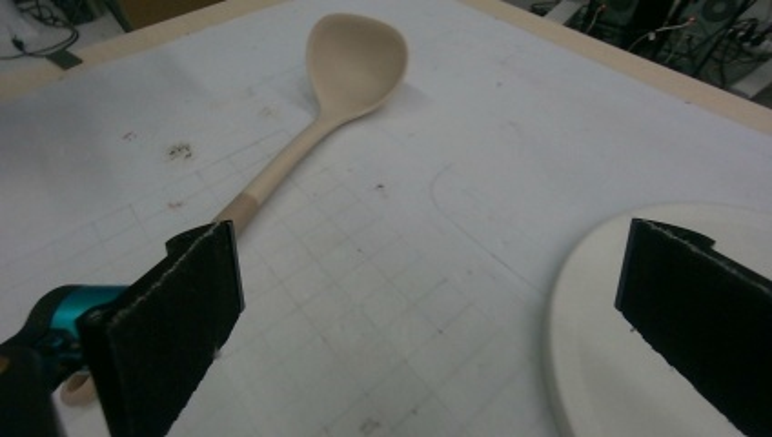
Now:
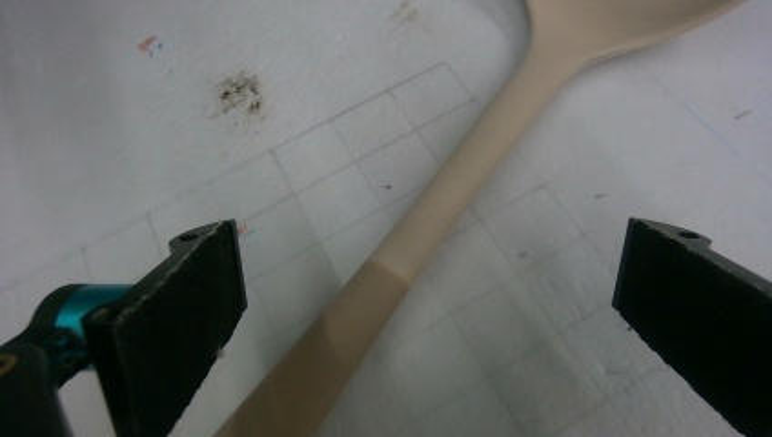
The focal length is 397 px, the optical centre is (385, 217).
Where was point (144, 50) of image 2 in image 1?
[126, 138]
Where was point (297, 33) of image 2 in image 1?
[210, 124]
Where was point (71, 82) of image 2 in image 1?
[82, 156]
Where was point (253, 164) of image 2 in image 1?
[187, 178]
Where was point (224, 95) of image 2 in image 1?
[171, 153]
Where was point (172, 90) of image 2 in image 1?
[142, 153]
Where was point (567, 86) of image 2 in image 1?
[339, 132]
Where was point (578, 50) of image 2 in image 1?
[338, 116]
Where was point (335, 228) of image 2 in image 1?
[228, 197]
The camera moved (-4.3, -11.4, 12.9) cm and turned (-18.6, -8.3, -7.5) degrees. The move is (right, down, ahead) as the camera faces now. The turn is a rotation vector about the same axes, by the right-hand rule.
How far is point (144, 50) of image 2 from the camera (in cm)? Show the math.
In image 1: (126, 138)
Lens distortion: small
Corrected for the turn = (126, 138) rotated by (18.6, 8.3, 7.5) degrees = (194, -31)
Shift in y = -31 - 50 = -81 px
Pixels from centre = -31 - 217 = -248 px
Depth = (focal length · move down - pixels from centre · move ahead) / shift = (397 · (-11.4) - (-248) · 12.9) / (-81) = (-4525.8 - (-3199.2)) / (-81) = -1326.6 / (-81) = 16.4 cm
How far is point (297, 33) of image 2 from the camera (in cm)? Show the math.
In image 1: (210, 124)
Lens distortion: small
Corrected for the turn = (210, 124) rotated by (18.6, 8.3, 7.5) degrees = (278, -41)
Shift in y = -41 - 33 = -74 px
Pixels from centre = -41 - 217 = -258 px
Depth = (focal length · move down - pixels from centre · move ahead) / shift = (397 · (-11.4) - (-258) · 12.9) / (-74) = (-4525.8 - (-3328.2)) / (-74) = -1197.6 / (-74) = 16.2 cm
